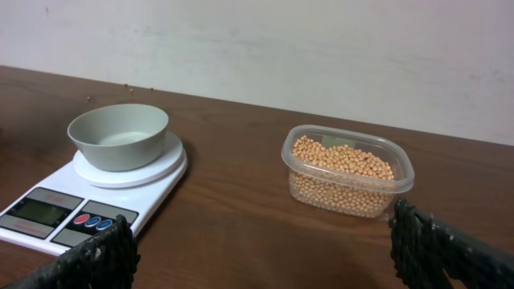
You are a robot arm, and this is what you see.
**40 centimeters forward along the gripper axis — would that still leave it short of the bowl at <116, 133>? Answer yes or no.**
no

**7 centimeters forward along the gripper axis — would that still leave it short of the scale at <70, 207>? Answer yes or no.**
yes

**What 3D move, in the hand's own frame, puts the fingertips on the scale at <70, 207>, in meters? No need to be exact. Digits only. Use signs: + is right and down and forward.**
-0.21, 0.12, 0.16

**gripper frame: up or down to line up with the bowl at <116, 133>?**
down

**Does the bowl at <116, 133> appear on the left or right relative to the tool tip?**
left

